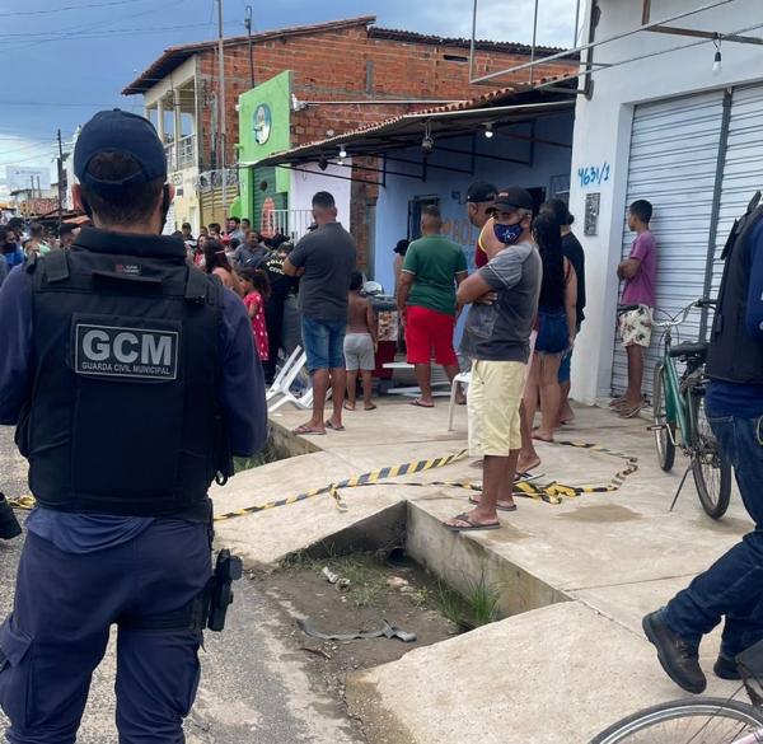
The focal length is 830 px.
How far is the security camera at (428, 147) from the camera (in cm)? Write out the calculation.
Edge pixels: (428, 135), (425, 156)
Real span ≈ 22.9 cm
Apparent span = √((428 - 425)² + (156 - 135)²) = 21 px
Depth = focal length × real span / apparent span = 830 × 22.9 / 21 = 905.1 cm
